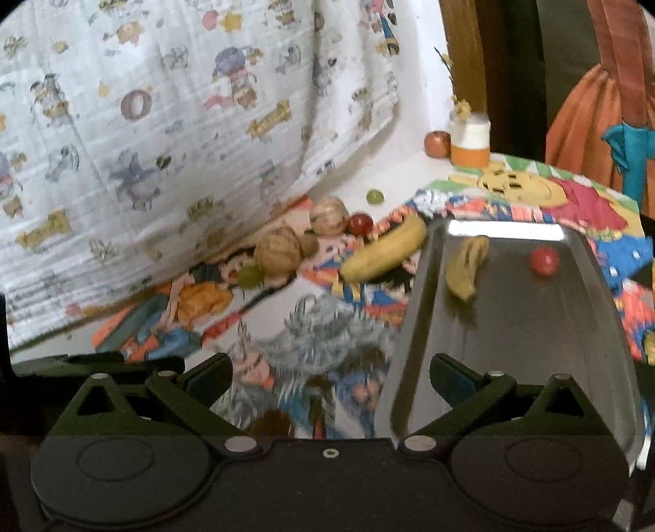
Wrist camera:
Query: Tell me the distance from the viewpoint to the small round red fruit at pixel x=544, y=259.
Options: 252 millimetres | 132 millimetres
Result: 252 millimetres
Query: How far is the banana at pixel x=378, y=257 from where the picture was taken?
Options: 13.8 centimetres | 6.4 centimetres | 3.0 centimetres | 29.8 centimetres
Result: 29.8 centimetres
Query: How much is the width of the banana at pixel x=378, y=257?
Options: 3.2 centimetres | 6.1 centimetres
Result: 3.2 centimetres
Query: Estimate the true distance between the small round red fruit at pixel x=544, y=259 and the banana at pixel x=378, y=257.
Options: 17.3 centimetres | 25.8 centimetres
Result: 17.3 centimetres
